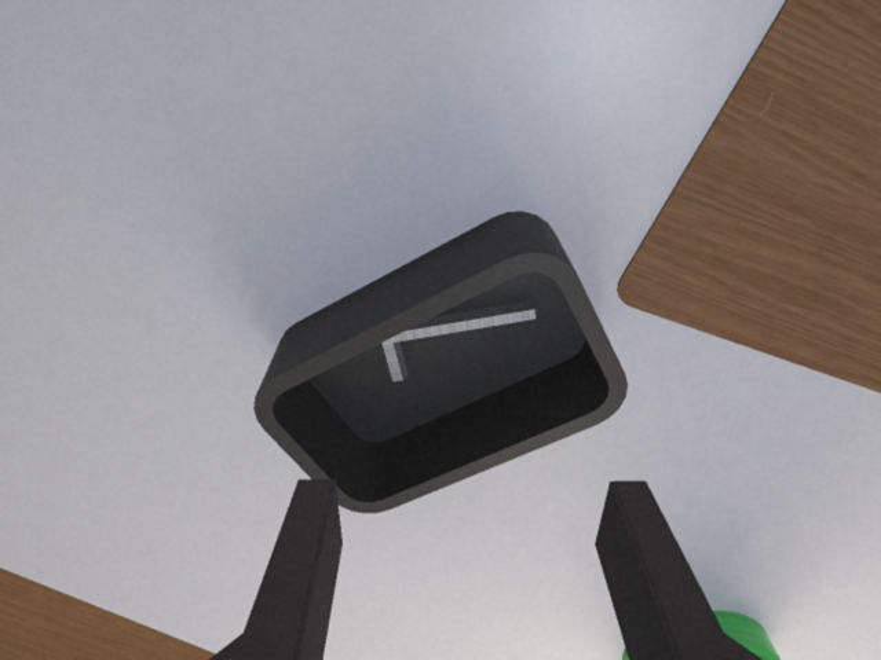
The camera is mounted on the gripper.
Along the hand's own axes, what displacement gets it to pixel column 109, row 563, in inches?

Left 7.2 inches; down 5.9 inches; forward 3.8 inches

My hand camera: how far up or down to pixel column 357, row 59 from my aim, in inches?

Up 3.6 inches

Identify whether pixel column 755, row 525 is left or right of the gripper in the image.

Right

Looking at the wrist camera feed, what's the up/down separation between pixel column 755, row 525 and the gripper's pointing line, in inches?

Down 4.9 inches

Distance, please: fingertips to the hex key at column 452, row 326. Report lengths in inches.

3.4 inches

Is the target, pixel column 357, row 59, left or right of where the fingers are?

Left

